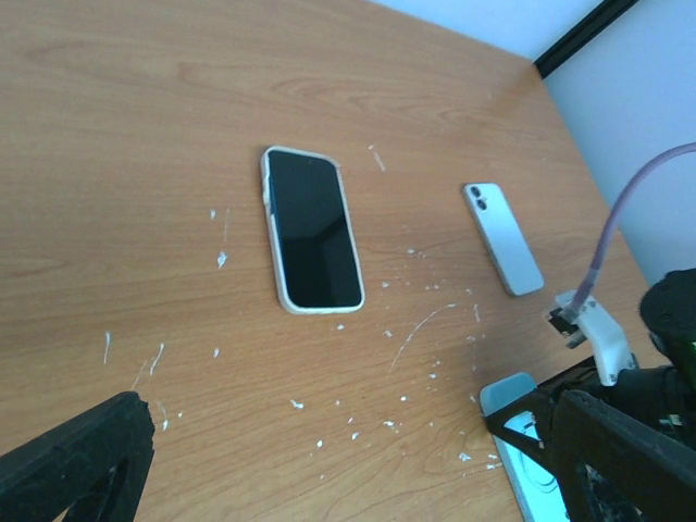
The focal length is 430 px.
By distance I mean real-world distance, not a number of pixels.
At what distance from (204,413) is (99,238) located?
13.5 cm

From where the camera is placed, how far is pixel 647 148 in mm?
709

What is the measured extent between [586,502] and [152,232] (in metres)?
0.29

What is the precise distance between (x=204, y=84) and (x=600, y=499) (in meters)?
0.40

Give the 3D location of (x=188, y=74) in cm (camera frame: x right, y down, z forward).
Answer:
(-13.9, -16.7, 37.6)

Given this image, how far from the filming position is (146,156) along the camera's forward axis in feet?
1.06

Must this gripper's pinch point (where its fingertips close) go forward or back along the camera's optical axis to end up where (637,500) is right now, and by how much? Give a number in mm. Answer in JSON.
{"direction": "back", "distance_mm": 28}

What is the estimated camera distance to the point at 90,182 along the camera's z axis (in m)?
0.29

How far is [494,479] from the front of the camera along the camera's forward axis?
36.9 centimetres

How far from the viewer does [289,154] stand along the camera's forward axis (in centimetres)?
38.0

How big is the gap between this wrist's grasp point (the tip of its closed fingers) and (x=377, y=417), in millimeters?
257

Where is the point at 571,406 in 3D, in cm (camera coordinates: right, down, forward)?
(4.6, 2.9, 8.5)

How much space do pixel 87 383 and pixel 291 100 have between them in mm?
313

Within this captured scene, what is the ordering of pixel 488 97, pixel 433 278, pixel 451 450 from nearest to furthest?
pixel 451 450, pixel 433 278, pixel 488 97

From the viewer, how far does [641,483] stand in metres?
0.07

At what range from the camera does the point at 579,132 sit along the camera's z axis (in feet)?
2.63

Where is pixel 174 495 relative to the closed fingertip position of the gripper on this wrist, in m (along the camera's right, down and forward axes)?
(-0.101, 0.101, 0.151)

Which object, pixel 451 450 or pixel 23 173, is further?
pixel 451 450

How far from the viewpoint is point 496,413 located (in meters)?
0.37

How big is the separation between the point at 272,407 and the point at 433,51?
0.56 m

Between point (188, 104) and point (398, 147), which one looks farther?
point (398, 147)

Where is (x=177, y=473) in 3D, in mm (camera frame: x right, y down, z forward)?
(-99, 126, 251)

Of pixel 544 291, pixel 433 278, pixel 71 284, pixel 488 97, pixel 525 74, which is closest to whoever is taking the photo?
pixel 71 284

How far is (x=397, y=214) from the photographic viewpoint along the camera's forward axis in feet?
1.45

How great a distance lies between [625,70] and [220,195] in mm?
762

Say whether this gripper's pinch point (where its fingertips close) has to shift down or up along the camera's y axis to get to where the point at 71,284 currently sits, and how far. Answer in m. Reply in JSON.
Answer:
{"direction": "up", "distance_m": 0.021}

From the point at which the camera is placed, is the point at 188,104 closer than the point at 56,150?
No
